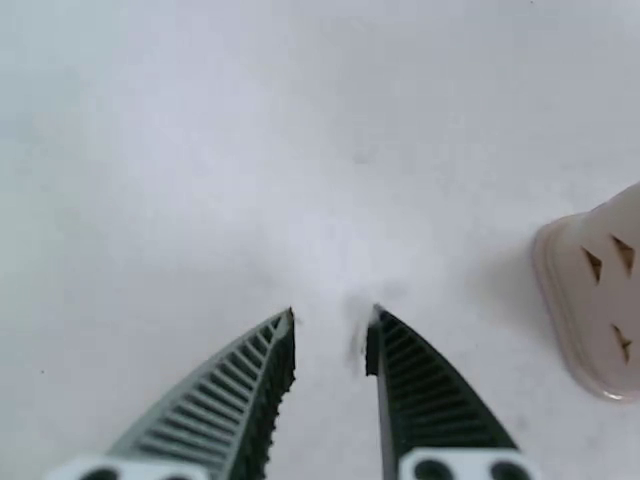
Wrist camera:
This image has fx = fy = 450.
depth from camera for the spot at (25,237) Roughly 18.6 centimetres.
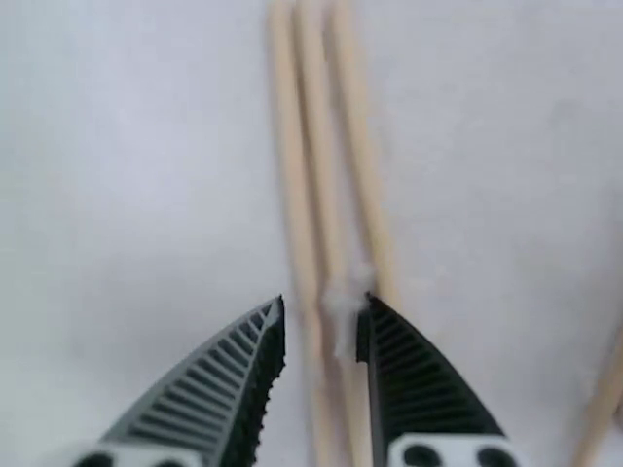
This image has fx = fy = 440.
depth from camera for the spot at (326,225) Roughly 12.0 centimetres.
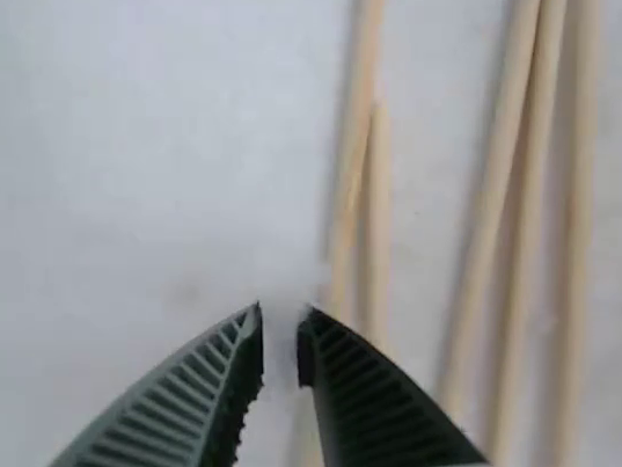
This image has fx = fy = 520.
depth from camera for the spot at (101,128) Roughly 13.5 centimetres.
